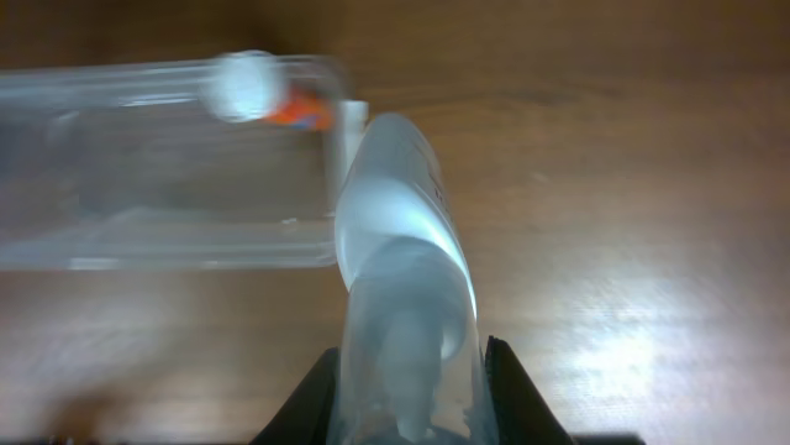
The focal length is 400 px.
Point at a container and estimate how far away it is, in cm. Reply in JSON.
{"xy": [146, 184], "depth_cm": 37.7}
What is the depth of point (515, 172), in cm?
33.7
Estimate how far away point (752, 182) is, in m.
0.318
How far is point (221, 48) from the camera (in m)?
0.344
